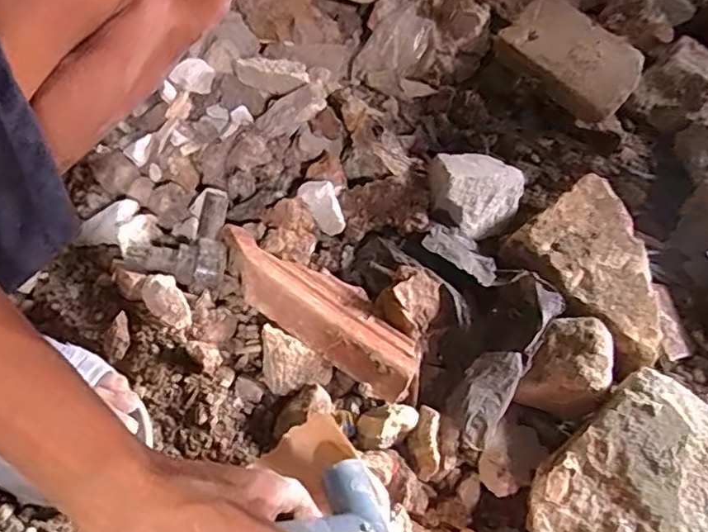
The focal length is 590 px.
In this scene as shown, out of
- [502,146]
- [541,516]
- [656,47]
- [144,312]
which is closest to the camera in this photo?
[541,516]

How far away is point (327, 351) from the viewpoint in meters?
0.492

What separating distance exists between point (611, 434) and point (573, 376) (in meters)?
0.054

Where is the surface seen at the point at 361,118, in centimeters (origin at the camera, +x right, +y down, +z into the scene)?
(0.8, -14.7, 58.6)

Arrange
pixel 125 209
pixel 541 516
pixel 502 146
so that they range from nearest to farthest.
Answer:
pixel 541 516 < pixel 125 209 < pixel 502 146

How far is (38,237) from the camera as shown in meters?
0.340

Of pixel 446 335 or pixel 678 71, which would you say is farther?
pixel 678 71

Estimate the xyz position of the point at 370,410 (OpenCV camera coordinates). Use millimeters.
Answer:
(14, 122, 497)

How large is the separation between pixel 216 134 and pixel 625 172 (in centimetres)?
48.8

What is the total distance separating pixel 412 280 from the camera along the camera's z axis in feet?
1.697

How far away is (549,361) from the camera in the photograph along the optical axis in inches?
20.22

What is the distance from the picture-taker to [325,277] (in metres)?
0.544

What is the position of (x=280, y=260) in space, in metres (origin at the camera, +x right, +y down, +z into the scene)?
(-0.066, -0.005, 0.532)

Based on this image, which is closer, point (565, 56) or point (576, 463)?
point (576, 463)

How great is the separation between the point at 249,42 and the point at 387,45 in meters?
0.177

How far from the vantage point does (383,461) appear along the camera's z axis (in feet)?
1.521

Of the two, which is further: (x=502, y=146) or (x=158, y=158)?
(x=502, y=146)

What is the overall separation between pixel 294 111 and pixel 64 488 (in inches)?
15.76

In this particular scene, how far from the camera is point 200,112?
62.0 centimetres

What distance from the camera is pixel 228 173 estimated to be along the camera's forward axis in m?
0.582

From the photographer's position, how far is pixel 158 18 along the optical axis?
13.93 inches

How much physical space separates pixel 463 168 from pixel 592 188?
0.465 feet

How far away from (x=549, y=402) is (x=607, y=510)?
0.347 feet
